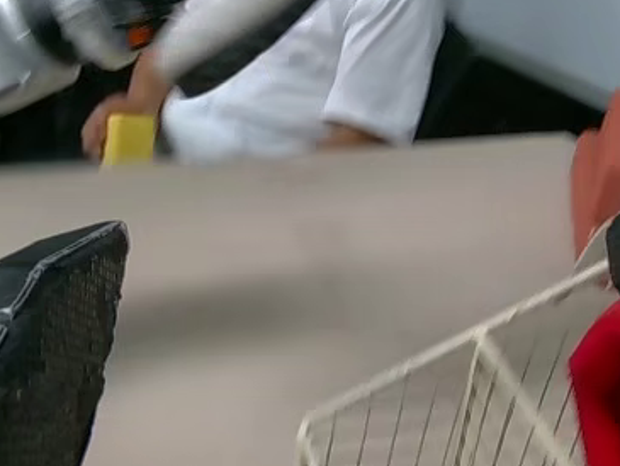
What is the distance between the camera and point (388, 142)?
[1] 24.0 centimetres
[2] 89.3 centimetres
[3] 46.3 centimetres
2
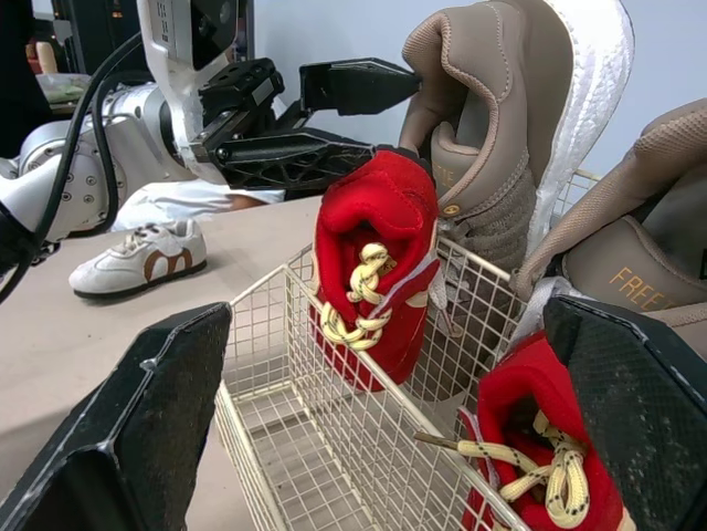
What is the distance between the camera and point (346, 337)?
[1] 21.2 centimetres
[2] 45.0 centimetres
1
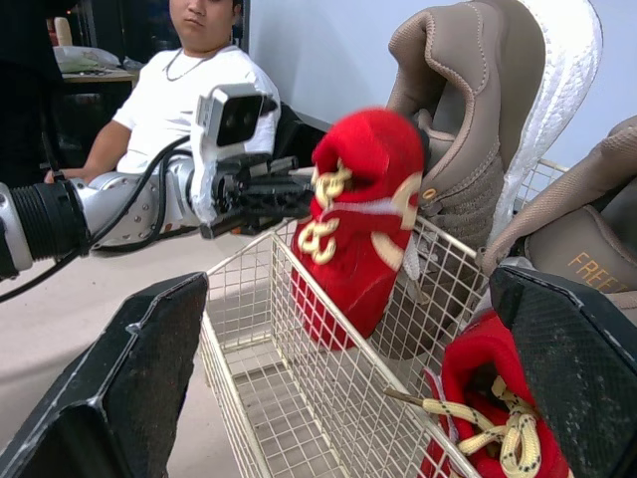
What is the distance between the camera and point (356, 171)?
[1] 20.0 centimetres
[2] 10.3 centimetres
1
